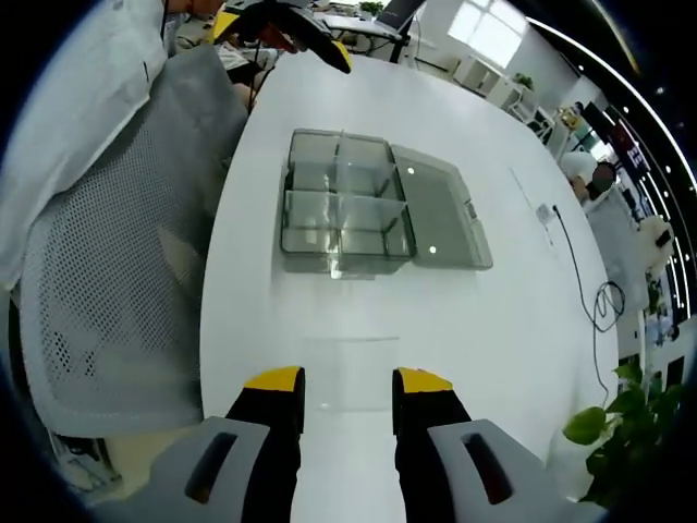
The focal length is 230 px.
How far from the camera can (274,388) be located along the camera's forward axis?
83 millimetres

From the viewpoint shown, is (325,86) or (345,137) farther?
(325,86)

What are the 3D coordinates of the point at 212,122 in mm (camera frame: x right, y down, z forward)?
(-197, -207, 241)

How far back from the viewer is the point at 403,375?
9.5 cm

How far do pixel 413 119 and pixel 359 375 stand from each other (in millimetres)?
463

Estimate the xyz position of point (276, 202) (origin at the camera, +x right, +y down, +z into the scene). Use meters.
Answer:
(-0.082, -0.072, 0.242)

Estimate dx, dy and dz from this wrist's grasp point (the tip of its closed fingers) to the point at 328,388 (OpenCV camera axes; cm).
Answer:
(-2.3, 4.6, 5.7)

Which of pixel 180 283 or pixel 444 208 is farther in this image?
pixel 444 208

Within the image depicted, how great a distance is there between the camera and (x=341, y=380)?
7.37 inches

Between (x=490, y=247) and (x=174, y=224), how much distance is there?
401 millimetres

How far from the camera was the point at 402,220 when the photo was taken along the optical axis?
0.732ft

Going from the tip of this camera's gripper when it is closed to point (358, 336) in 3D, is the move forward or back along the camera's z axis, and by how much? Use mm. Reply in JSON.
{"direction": "forward", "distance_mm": 81}

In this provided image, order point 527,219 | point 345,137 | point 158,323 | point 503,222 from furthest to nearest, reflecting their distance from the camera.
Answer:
point 527,219
point 503,222
point 345,137
point 158,323

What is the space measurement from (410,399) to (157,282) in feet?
0.67

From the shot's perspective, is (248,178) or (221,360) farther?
(248,178)

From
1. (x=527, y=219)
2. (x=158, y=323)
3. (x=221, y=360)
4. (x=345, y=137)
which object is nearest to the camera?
(x=158, y=323)

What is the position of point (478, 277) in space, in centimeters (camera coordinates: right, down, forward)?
(16.9, 1.5, 26.7)

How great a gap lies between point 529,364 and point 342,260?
1.014 ft

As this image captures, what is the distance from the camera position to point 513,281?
0.28 m

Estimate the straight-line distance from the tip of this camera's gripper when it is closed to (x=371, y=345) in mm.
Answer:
83

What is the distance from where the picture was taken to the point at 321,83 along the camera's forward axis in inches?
15.20

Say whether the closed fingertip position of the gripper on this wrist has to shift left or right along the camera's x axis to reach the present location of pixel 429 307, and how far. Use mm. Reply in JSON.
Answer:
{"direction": "right", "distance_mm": 82}

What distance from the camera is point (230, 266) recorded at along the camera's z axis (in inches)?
8.00

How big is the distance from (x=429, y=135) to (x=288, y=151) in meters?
0.28

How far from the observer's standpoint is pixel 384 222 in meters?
0.24

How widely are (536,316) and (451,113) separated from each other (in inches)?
20.45

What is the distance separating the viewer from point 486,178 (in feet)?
1.21
